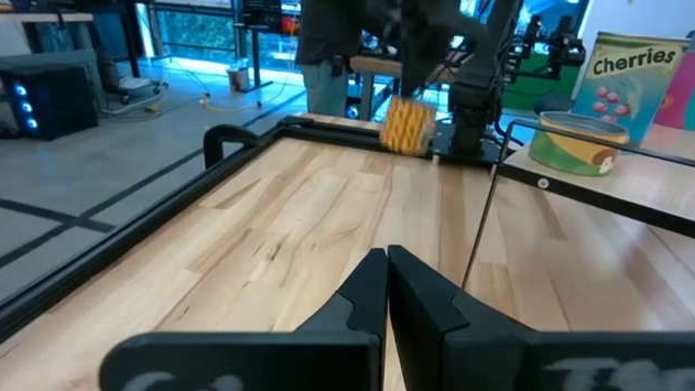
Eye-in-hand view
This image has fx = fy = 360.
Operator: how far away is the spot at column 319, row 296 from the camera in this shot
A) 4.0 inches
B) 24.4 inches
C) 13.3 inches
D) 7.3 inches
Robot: C) 13.3 inches
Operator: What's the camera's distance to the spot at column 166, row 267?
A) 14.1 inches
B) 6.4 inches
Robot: A) 14.1 inches
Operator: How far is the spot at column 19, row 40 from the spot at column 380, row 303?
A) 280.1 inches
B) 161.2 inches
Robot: B) 161.2 inches
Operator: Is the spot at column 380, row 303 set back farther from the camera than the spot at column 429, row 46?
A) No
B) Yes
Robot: A) No
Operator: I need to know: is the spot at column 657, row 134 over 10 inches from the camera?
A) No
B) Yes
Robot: B) Yes
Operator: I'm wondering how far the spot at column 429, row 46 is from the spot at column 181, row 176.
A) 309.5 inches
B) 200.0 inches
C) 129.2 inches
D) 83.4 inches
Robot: D) 83.4 inches
